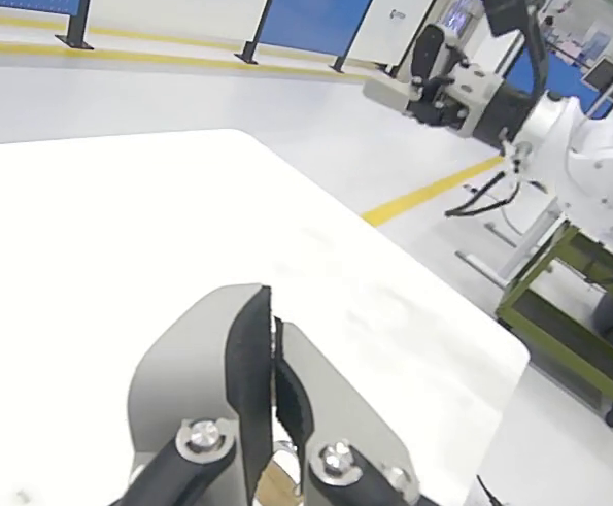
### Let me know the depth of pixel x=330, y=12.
4.27 m.

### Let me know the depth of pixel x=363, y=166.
3.02 m.

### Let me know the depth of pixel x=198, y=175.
0.67 m.

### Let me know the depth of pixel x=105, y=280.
0.44 m.

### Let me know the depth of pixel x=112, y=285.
0.44 m.

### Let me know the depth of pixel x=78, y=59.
2.33 m.

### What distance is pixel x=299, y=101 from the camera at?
3.39 m.

